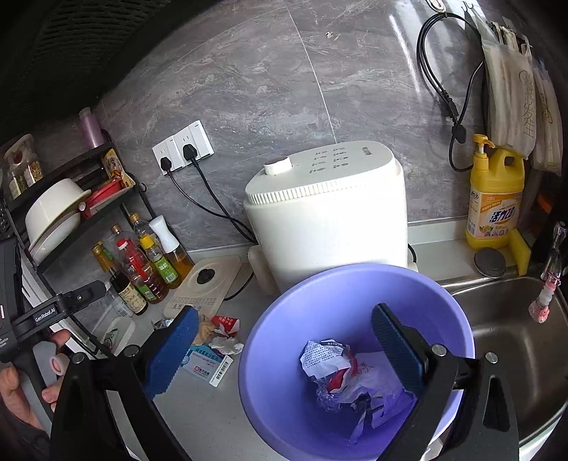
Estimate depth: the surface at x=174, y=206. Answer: 57.0 cm
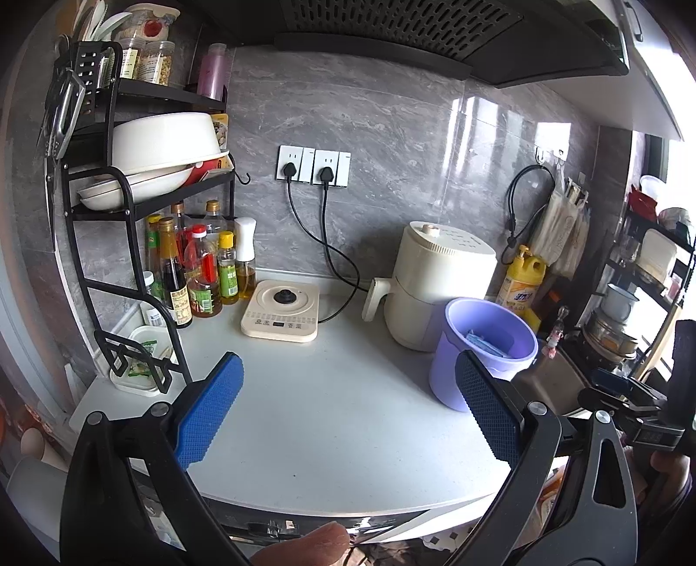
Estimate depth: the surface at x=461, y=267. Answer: 49.1 cm
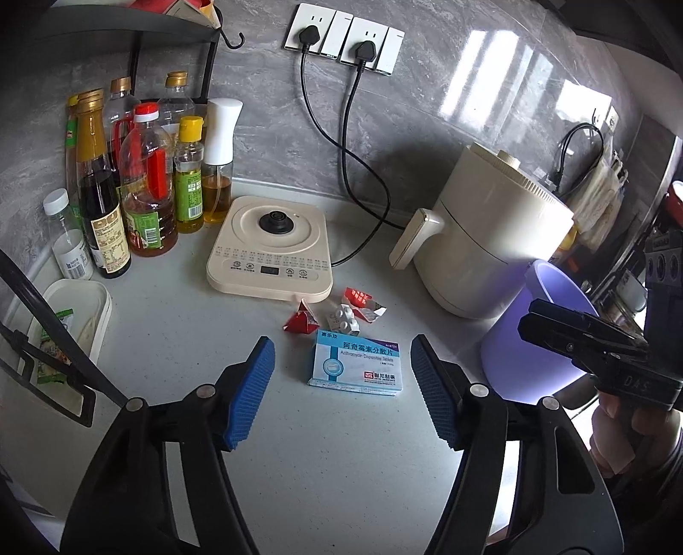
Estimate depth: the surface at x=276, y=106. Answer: 36.4 cm
